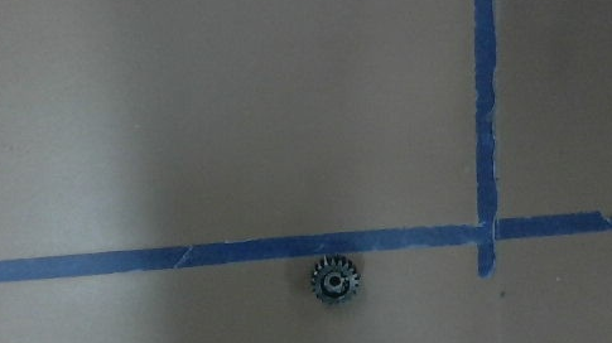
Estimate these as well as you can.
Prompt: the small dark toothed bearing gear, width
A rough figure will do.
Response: roughly 22 mm

